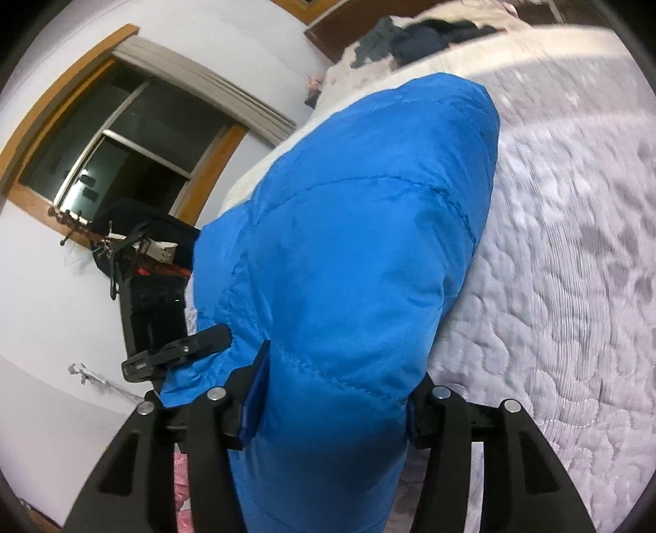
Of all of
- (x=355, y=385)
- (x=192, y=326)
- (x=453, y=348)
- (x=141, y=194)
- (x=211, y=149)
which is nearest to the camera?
(x=355, y=385)

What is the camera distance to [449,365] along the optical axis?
15.7 cm

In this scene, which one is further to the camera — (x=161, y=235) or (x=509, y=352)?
(x=161, y=235)

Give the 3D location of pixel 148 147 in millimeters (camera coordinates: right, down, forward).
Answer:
(-1407, -1030, 1381)

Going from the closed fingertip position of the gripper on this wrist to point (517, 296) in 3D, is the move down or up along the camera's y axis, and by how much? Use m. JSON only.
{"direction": "up", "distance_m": 0.025}

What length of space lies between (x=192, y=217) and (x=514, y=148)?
1897 mm

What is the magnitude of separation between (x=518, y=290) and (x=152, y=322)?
29.0cm

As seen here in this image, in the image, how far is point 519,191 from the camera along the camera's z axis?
15.7 centimetres

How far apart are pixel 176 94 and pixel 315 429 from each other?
2.474 m

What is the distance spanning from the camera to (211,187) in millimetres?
1704

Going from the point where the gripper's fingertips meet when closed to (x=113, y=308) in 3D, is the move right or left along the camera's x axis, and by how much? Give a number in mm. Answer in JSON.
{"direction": "left", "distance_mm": 1290}

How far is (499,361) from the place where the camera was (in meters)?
0.132

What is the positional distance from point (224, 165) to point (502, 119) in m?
2.040

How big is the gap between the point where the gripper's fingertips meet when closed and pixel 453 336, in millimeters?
96

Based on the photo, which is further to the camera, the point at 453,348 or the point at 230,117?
the point at 230,117

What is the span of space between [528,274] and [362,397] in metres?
0.150

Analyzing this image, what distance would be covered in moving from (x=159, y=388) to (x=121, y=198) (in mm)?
1500

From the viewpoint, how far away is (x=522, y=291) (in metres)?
0.137

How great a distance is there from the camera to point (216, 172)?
172.8 cm

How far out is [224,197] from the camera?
1.757 m

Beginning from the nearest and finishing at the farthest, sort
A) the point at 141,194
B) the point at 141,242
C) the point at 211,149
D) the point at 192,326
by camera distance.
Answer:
1. the point at 192,326
2. the point at 141,242
3. the point at 141,194
4. the point at 211,149

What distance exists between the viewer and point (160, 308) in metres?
0.187

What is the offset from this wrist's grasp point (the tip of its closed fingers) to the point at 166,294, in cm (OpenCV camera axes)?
(-15.2, -2.2, 6.8)

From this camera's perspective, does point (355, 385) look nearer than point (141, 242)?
Yes

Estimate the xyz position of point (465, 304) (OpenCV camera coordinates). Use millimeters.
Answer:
(101, 18, 166)

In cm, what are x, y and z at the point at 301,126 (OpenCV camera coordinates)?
(-27.4, -157.1, 221.7)

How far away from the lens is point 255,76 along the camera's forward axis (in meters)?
1.756
